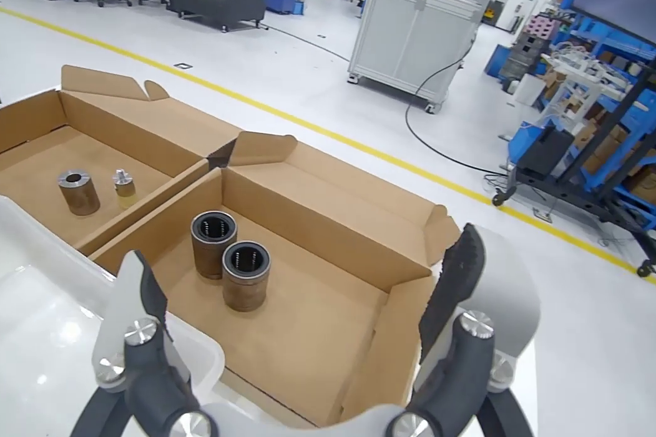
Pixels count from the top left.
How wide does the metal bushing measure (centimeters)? 3.8 centimetres
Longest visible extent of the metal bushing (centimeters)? 6.2 centimetres
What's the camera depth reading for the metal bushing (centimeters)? 38.3 centimetres
